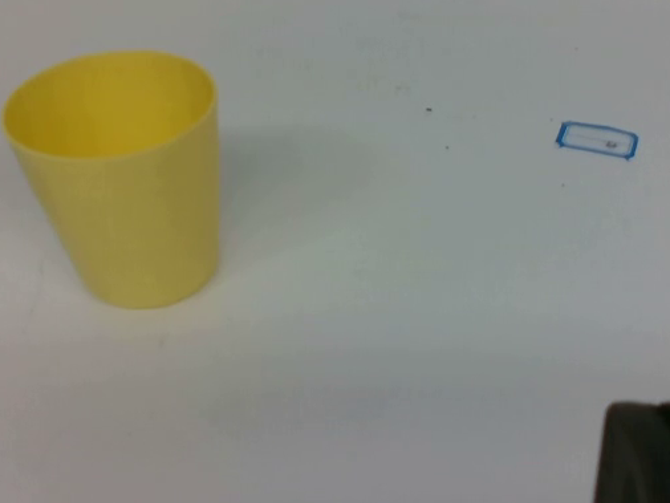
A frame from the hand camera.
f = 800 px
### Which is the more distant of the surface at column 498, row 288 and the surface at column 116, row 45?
The surface at column 116, row 45.

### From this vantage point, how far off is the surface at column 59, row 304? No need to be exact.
About 32 cm.

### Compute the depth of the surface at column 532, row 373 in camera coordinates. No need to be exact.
About 28 cm.

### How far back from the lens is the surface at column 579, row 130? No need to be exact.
About 39 cm.

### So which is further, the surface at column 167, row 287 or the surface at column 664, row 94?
The surface at column 664, row 94.

